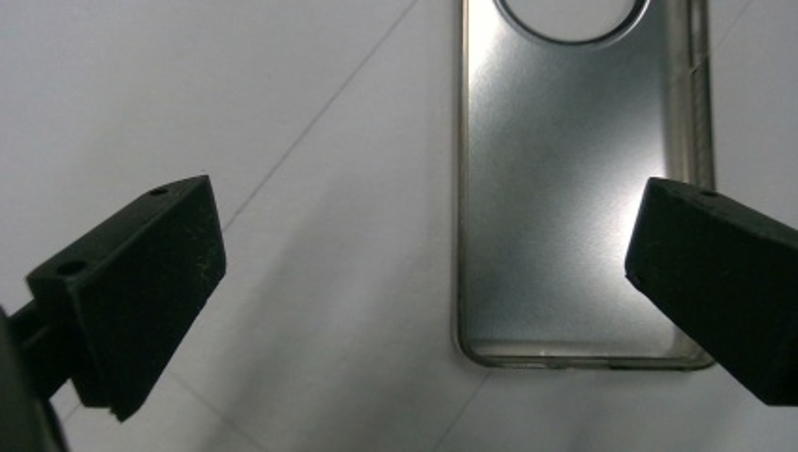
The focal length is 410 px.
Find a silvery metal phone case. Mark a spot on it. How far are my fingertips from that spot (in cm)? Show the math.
Where the fingertips would meet: pixel (417, 208), depth ≈ 10.8 cm
Silvery metal phone case: pixel (586, 112), depth ≈ 13.6 cm
Forward = object depth − fingertip depth = 13.6 − 10.8 = 2.8 cm
Right of the fingertips ≈ 5.8 cm
Down from the fingertips ≈ -3.4 cm
Distance = √(forward² + right² + down²) = √(2.8² + 5.8² + (-3.4)²) = 7.3 cm
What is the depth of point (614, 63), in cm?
13.8
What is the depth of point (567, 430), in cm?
12.4
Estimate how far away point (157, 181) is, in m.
0.130
